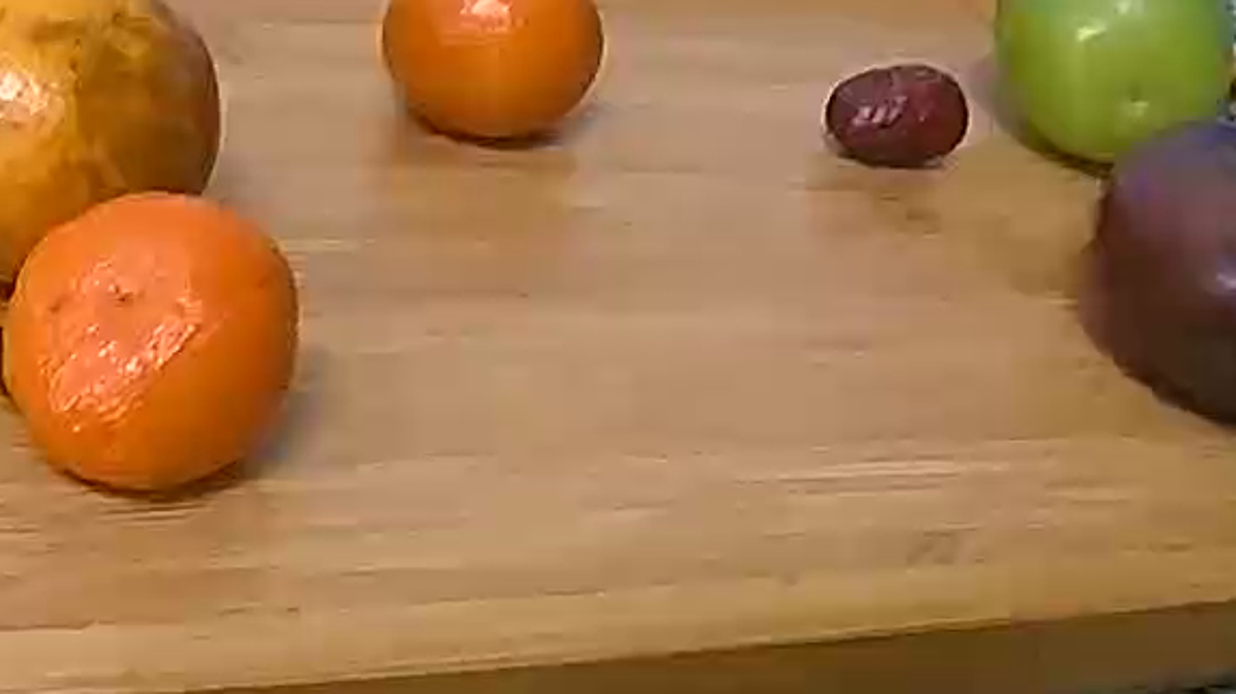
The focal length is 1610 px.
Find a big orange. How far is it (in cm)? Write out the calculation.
Position in the image: (151, 331)
Opposite edges: (149, 194), (149, 493)
Size in the image = 493 - 194 = 299 px
Physical size ~ 4.0 cm
Depth = focal length * physical size / size in the image = 1610 * 4.0 / 299 = 21.5 cm
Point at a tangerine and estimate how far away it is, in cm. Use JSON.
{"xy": [484, 22], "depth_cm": 28.5}
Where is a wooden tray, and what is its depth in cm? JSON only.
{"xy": [676, 430], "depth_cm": 24.5}
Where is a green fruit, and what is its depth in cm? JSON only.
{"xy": [1105, 11], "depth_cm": 31.1}
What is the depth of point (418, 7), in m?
0.29
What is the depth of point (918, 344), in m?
0.27
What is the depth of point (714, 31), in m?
0.36
